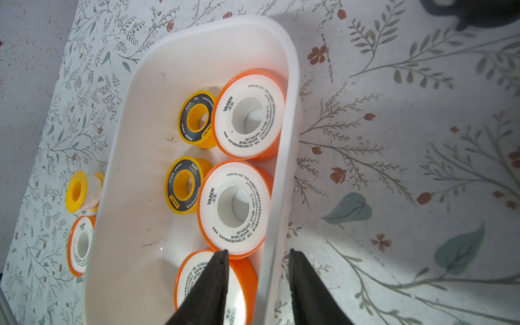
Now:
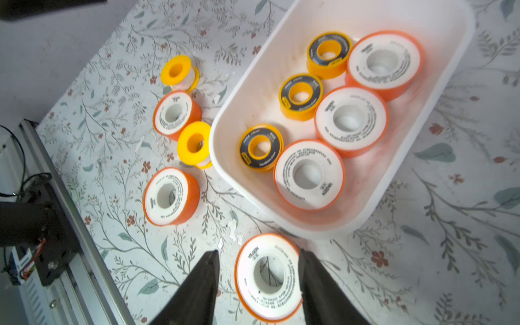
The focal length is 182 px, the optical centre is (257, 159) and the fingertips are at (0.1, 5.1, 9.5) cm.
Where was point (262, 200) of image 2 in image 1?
out of view
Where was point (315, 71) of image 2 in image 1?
[194, 148]
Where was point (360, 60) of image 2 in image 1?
[226, 122]
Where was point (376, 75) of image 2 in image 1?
[246, 138]
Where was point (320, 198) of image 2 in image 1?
out of view
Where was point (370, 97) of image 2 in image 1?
[246, 171]
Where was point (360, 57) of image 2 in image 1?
[225, 119]
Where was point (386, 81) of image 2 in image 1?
[258, 141]
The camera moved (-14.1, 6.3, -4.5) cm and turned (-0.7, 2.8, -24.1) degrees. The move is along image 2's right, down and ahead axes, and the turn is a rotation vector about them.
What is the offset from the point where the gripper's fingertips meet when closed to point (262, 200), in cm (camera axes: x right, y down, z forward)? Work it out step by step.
Match in image 1: out of view, so can't triangulate
Estimated depth ≈ 16.4 cm
Right of the camera ≈ 0.4 cm
Down from the camera ≈ 3.5 cm
From the fingertips = (right, down, depth) − fingertips = (0.4, 3.5, 16.4) − (0.1, 5.1, 9.5) = (0.3, -1.6, 6.9) cm
Would closing now pinch that exact spot? no
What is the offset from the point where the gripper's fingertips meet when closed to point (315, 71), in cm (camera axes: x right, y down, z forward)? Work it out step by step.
Match in image 1: (194, 148)
Lens distortion: small
Without the rotation = (194, 148) rotated by (0.7, -2.8, 24.1) degrees = (195, 119)
Disparity in x = 195 − 315 = -120 px
Pixels from centre = 195 − 257 = -62 px
Depth = (focal length × move right − pixels from centre × move ahead) / disparity = (182 × (-14.1) − (-62) × (-4.5)) / (-120) = (-2566.2 − 279) / (-120) = -2845.2 / (-120) = 23.7 cm
Right of the camera ≈ 7.6 cm
Down from the camera ≈ -10.7 cm
From the fingertips = (right, down, depth) − fingertips = (7.6, -10.7, 23.7) − (0.1, 5.1, 9.5) = (7.5, -15.8, 14.2) cm
Would closing now pinch that exact spot? no
